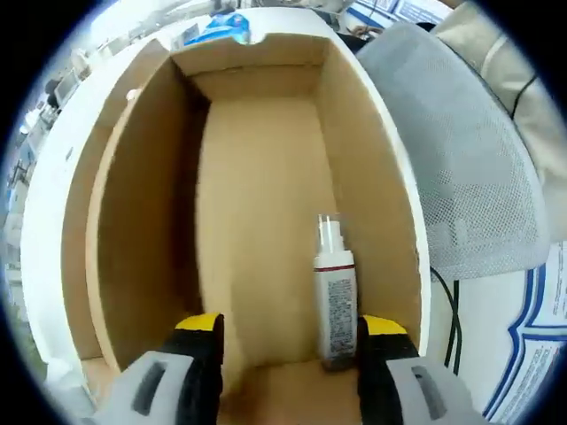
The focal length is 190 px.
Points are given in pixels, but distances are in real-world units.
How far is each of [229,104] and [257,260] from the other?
0.178 m

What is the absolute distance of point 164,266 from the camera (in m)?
0.115

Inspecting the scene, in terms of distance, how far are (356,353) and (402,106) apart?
1.138 ft

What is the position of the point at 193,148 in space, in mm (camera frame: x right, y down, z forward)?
(-100, -83, 156)

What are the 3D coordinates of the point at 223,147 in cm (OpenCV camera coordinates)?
(-6.7, -8.1, 16.0)

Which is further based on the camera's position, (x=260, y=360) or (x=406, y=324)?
(x=260, y=360)

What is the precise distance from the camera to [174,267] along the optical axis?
129mm

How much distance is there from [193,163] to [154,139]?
5.4 centimetres

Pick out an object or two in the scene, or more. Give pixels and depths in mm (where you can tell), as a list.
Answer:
- box (257, 177): 158 mm
- white spray bottle (336, 300): 119 mm
- grey mesh chair (462, 159)

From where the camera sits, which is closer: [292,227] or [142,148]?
[142,148]

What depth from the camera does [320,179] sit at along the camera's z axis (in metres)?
0.166

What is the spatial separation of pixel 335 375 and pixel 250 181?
17.3cm

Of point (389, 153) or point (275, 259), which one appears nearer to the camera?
point (389, 153)

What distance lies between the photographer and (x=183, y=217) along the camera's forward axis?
0.475 feet

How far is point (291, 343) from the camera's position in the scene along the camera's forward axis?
138mm

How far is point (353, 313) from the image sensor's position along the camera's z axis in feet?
0.388

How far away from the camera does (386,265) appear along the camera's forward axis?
9.5cm

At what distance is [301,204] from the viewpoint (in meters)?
0.159
